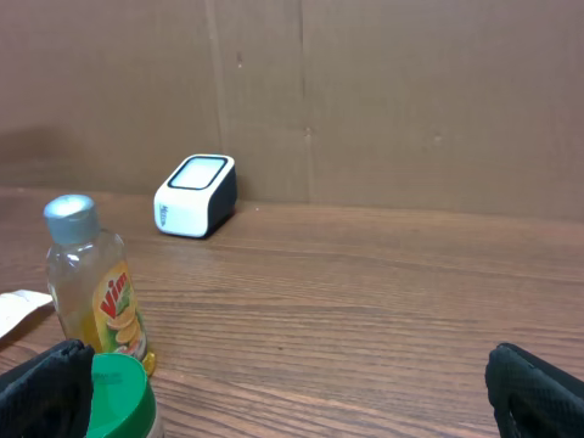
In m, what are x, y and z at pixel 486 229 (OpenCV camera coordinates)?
(0.270, 0.014, 0.542)

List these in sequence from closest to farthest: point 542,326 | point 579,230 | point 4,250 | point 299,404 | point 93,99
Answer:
point 299,404
point 542,326
point 579,230
point 4,250
point 93,99

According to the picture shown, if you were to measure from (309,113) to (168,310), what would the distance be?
1.150 feet

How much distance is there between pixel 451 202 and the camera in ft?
1.943

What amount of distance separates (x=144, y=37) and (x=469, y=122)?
1.678 feet

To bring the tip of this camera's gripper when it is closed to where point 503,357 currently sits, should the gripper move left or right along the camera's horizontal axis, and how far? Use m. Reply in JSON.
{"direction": "right", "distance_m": 0.046}

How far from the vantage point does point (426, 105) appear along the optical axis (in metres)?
0.546

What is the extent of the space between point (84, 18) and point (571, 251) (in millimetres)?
794

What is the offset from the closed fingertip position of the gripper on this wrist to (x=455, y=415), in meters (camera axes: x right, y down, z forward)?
(0.118, 0.109, 0.190)

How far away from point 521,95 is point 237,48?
0.401m

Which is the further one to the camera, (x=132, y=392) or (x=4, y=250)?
(x=4, y=250)

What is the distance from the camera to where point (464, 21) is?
0.491 m

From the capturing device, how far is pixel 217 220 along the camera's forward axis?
577mm

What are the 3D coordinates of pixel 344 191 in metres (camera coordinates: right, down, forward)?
(0.085, -0.044, 0.634)

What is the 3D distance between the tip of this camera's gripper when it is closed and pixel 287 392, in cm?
24.3

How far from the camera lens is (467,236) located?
527mm

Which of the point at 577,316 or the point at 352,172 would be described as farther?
the point at 352,172

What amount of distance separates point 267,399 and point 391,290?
186 millimetres

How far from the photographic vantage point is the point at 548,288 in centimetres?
41.2

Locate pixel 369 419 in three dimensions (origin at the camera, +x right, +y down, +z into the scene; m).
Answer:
(0.057, 0.147, 0.288)

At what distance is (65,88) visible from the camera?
71.5 cm

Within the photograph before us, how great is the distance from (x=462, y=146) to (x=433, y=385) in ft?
1.188

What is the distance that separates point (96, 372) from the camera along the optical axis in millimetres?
234

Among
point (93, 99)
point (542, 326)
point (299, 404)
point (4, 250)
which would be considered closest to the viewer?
point (299, 404)

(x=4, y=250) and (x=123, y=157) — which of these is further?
(x=123, y=157)

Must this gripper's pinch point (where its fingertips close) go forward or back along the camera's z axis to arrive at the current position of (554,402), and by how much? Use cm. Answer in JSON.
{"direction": "back", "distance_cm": 2.4}

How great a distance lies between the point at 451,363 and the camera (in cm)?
33.1
